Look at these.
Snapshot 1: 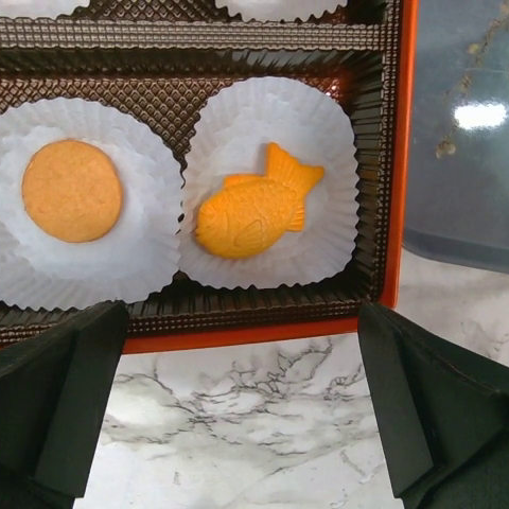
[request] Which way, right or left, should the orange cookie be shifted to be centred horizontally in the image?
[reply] right
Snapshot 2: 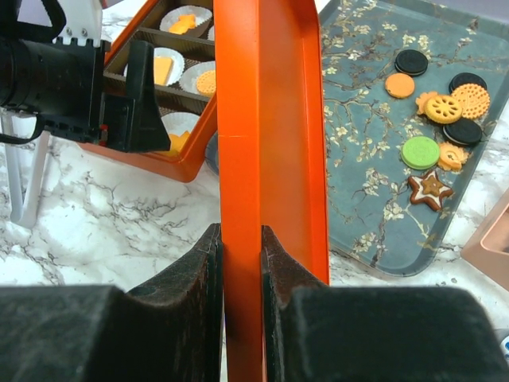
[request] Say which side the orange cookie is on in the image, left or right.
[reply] right
